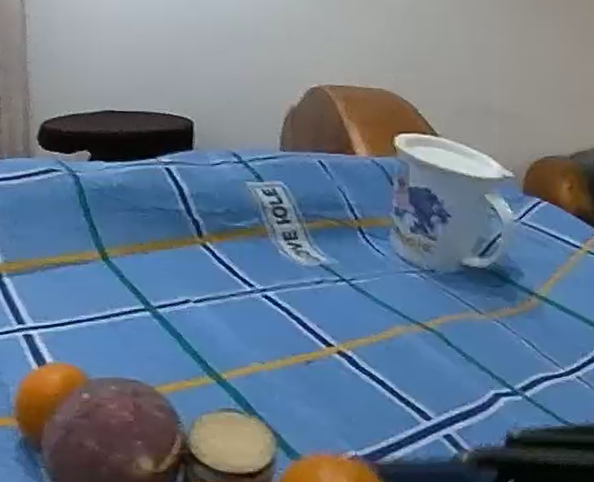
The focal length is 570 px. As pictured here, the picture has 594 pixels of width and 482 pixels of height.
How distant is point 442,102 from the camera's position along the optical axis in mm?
2660

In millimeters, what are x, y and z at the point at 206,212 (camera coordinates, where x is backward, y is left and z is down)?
(-438, 70, -22)

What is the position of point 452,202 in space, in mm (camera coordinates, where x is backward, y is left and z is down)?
(-453, -129, -36)

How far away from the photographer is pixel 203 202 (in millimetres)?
441

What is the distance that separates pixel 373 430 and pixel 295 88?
2.440m

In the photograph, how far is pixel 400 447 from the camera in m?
0.244

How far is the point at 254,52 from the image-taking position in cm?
248.9

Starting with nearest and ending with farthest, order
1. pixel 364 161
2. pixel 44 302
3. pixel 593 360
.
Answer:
pixel 44 302
pixel 593 360
pixel 364 161

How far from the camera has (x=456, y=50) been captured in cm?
258.3

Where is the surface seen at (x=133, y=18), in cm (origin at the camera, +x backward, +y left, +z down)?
(-236.1, 65.4, -103.8)

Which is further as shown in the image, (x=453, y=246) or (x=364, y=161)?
(x=364, y=161)

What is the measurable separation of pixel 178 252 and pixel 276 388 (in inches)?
6.70

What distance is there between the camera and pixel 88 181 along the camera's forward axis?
40.2cm

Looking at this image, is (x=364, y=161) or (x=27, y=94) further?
(x=27, y=94)

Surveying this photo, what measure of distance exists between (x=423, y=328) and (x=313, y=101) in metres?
1.494

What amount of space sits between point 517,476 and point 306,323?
190 mm

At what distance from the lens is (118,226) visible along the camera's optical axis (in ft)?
1.312

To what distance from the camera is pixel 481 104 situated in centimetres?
268.0

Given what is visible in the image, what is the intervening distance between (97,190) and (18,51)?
7.163 feet

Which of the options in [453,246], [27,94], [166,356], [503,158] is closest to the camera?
[166,356]

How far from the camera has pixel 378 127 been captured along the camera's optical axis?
1488 millimetres

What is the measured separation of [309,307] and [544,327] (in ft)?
0.636

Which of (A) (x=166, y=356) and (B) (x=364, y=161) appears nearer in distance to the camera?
(A) (x=166, y=356)
